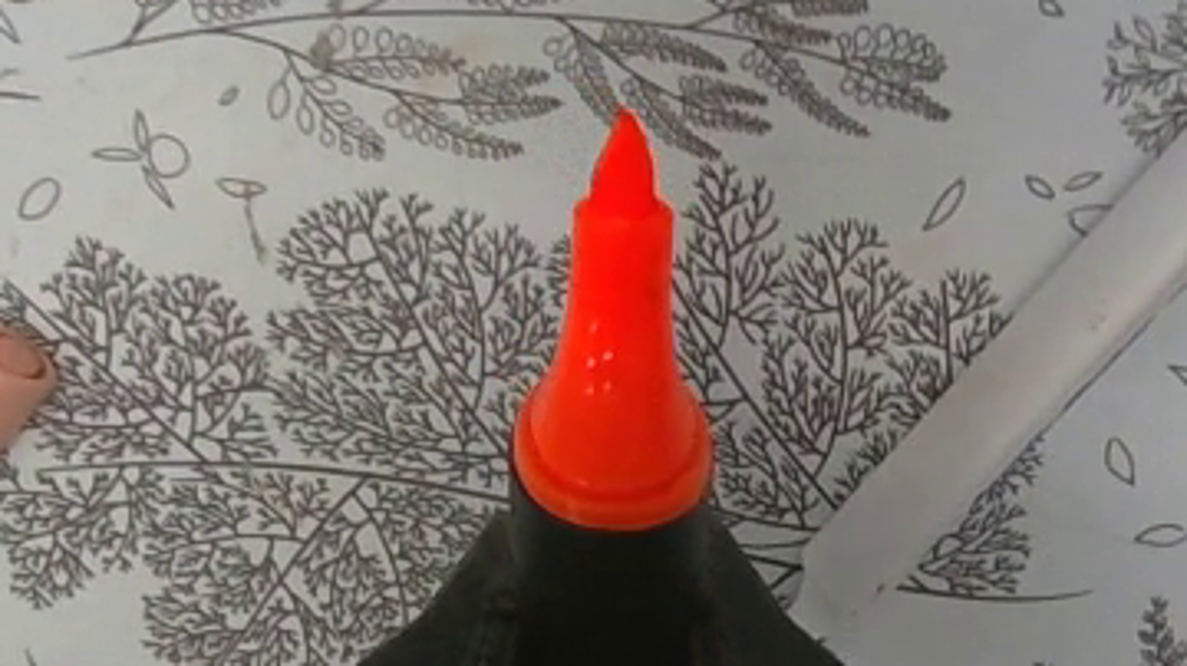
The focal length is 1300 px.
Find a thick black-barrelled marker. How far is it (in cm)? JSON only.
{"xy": [608, 509], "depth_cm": 10.2}
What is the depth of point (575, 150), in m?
0.166
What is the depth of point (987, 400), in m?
0.164
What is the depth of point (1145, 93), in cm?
15.6
